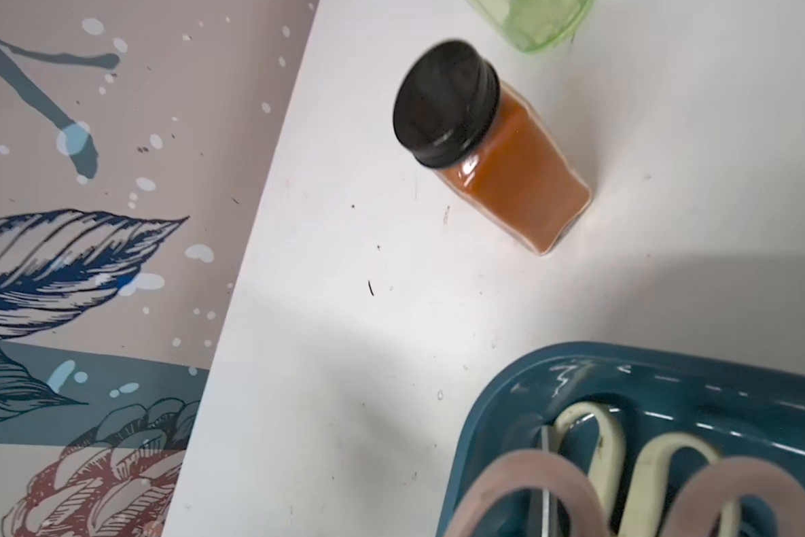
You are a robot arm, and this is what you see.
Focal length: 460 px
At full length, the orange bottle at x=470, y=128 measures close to ten centimetres.
